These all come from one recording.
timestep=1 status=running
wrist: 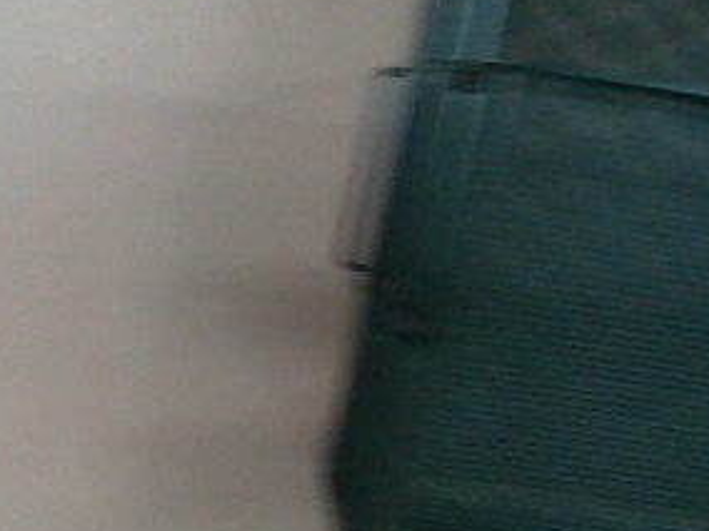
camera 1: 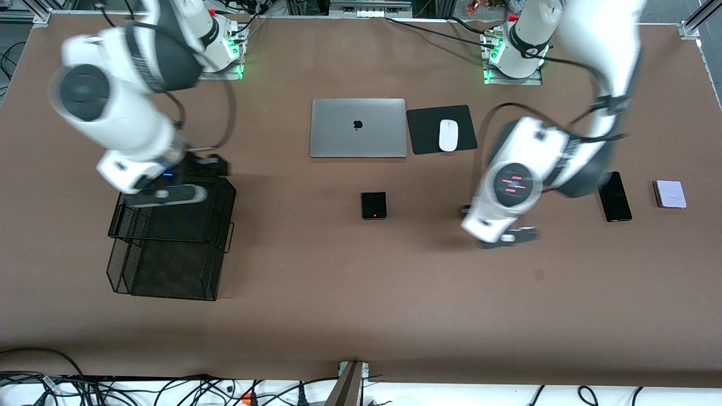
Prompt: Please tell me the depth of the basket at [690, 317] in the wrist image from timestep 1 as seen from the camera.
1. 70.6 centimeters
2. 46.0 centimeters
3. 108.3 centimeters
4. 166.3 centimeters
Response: 2

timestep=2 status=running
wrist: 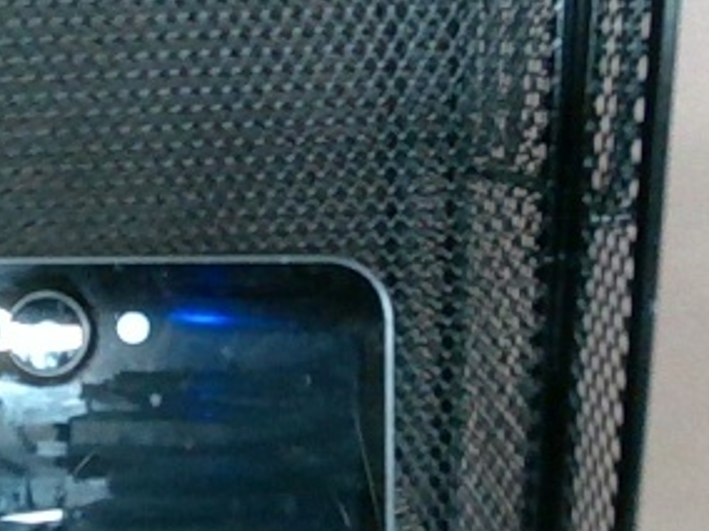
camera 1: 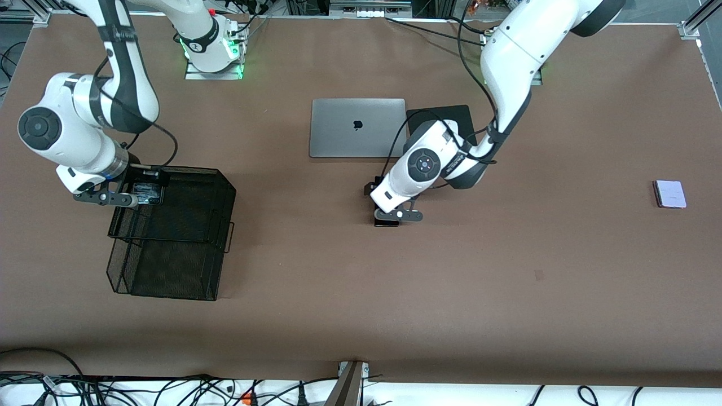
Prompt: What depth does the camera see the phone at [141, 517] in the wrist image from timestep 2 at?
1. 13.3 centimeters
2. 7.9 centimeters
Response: 1

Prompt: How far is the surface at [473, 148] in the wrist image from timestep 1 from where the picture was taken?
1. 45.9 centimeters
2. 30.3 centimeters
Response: 2

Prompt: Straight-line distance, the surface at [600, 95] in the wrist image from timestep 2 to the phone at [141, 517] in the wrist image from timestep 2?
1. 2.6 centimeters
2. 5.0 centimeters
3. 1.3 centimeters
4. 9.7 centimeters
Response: 4

